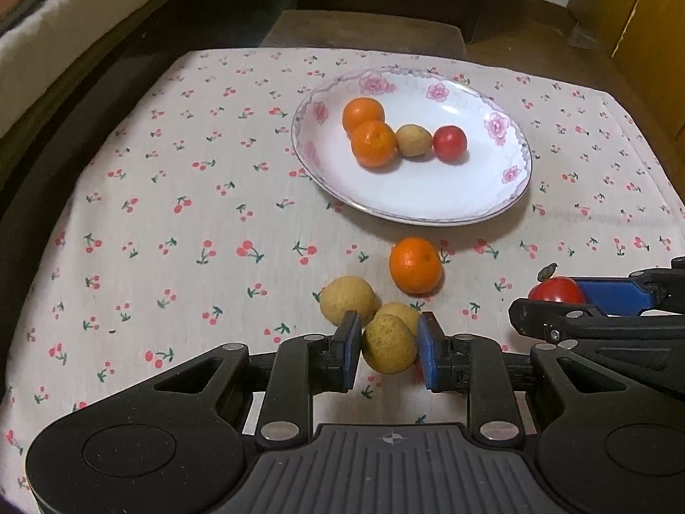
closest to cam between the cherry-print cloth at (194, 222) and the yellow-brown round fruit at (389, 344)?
yellow-brown round fruit
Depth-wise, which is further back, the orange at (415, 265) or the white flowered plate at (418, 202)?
white flowered plate
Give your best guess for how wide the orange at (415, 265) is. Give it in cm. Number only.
3.2
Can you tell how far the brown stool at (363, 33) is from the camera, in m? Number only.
0.456
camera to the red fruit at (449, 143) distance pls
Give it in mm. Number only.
283
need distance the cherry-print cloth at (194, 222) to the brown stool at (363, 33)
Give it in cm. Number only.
36.1
